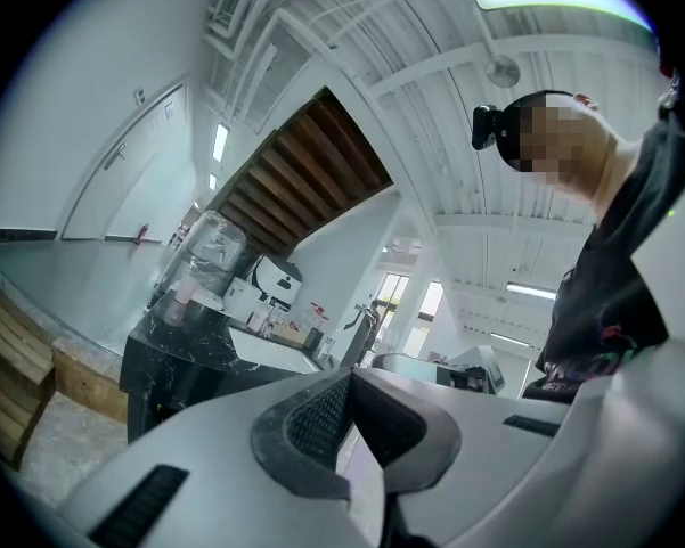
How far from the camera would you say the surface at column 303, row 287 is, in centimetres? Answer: It's 213.6 centimetres away.
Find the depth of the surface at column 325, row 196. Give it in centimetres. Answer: It's 215.9 centimetres away.
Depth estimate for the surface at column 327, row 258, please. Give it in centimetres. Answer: Depth: 214.3 centimetres.
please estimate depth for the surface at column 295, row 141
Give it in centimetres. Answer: It's roughly 160.8 centimetres from the lens.
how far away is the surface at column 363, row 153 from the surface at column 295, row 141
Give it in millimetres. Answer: Best guess: 745 millimetres.
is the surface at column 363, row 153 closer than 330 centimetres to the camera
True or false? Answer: true
